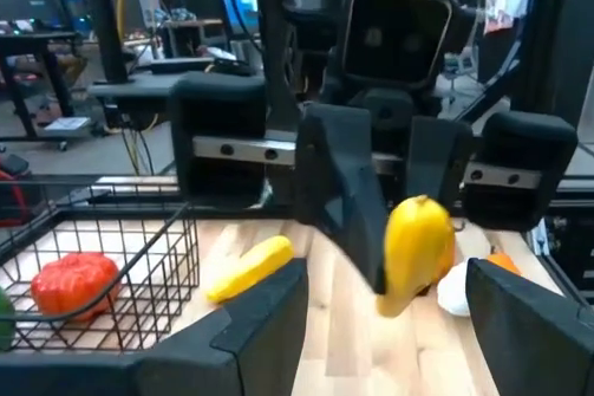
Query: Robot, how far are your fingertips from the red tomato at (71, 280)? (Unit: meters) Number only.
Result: 0.416
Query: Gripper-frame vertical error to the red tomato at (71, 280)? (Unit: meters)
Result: down 0.149
